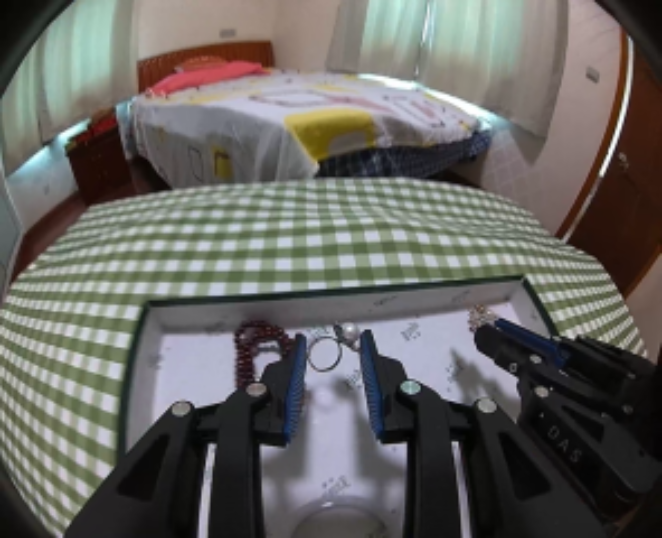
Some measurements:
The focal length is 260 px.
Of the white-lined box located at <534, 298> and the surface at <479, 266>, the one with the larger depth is the surface at <479, 266>.
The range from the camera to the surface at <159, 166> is 93.3 centimeters.
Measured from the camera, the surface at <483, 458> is 4.5 centimeters away.
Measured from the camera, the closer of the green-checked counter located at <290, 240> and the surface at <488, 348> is the surface at <488, 348>.
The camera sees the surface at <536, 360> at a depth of 9.0 centimeters.
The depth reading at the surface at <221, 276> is 21.0 centimeters.
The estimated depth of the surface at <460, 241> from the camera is 26.3 centimeters.
